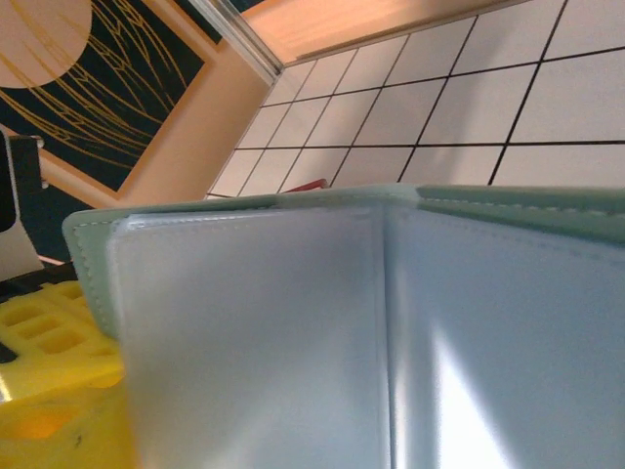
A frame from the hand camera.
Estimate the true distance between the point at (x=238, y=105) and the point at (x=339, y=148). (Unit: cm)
38.2 cm.
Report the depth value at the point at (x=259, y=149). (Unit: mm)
663 mm.
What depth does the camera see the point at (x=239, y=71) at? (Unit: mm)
803 mm.
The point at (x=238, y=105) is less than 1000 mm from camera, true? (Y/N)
Y.
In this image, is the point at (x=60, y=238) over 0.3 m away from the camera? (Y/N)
Y.
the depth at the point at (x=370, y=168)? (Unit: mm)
460 mm.
